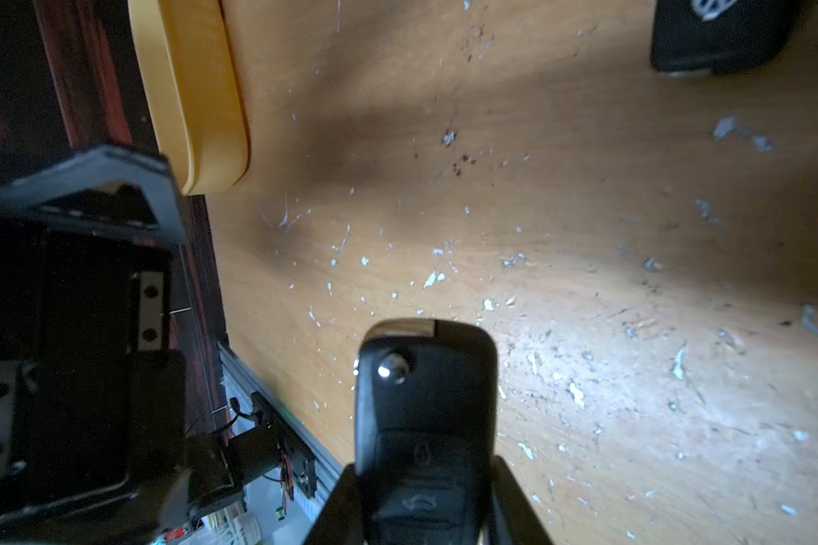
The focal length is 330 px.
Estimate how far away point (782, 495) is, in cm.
11.4
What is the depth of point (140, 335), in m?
0.14
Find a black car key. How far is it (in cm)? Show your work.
Position in the image: (427, 363)
Edges: (355, 439), (493, 441)
Size in pixels = √((493 - 355)² + (441 - 439)²) = 138 px
Real size ≈ 3.1 cm
Depth = focal length × real size / size in pixels = 330 × 3.1 / 138 = 7.4 cm
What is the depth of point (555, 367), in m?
0.17
